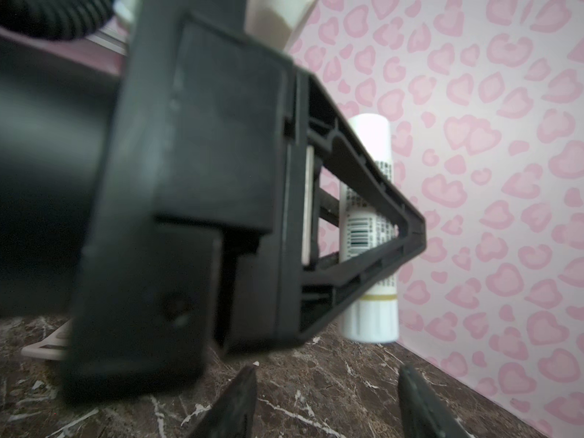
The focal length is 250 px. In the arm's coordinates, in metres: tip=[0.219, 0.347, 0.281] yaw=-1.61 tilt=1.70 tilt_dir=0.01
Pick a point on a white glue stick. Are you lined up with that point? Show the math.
White glue stick: pixel (368, 323)
Where the gripper would land if lowered vertically: (323, 360)
Error right in the image ≈ 0.013 m
Error up in the image ≈ 0.004 m
Image right, in the arm's axes = (cos(yaw), sin(yaw)) = (cos(-1.61), sin(-1.61)) = (-0.039, -0.999)
Image up, in the arm's axes = (-sin(yaw), cos(yaw)) = (0.999, -0.039)
Move = error right · image right + error up · image up = 0.013 · (-0.039, -0.999) + 0.004 · (0.999, -0.039) = (0.003, -0.013) m
New position = tip + move = (0.219, 0.347) + (0.003, -0.013) = (0.222, 0.334) m
Distance to move = √(0.003² + (-0.013)²) = 0.013 m
Lined up (within 0.02 m)? 0.013 < 0.02, so yes
